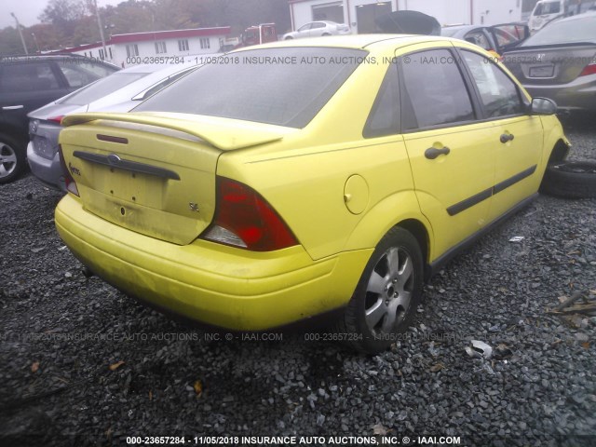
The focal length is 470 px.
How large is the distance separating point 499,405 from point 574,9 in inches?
1137

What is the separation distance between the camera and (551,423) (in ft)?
6.58

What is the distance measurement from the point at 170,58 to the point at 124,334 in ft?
15.6

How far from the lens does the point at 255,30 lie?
32.5 m

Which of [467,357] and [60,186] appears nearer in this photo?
[467,357]

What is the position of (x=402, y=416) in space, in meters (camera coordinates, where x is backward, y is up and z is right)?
(-2.09, -0.86, 0.47)

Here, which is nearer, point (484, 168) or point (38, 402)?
point (38, 402)

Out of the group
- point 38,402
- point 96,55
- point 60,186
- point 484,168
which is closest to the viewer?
point 38,402

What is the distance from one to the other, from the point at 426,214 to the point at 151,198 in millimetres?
1414

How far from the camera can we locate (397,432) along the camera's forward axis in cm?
202

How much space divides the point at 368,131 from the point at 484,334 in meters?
1.34

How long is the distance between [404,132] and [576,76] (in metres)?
5.28

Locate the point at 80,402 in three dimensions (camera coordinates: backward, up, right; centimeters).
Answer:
(-221, -84, -102)

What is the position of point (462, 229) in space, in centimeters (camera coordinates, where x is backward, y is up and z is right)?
(-294, -4, 103)

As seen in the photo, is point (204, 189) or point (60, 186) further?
point (60, 186)

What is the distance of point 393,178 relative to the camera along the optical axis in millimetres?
2254

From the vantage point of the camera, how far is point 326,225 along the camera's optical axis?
195 centimetres

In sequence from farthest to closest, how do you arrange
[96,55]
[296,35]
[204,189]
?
1. [96,55]
2. [296,35]
3. [204,189]

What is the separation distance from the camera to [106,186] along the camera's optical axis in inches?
89.6

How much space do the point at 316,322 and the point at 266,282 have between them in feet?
1.23

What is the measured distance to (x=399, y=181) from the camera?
2.29m

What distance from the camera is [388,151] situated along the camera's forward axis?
7.44ft

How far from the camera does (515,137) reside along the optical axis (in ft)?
11.0
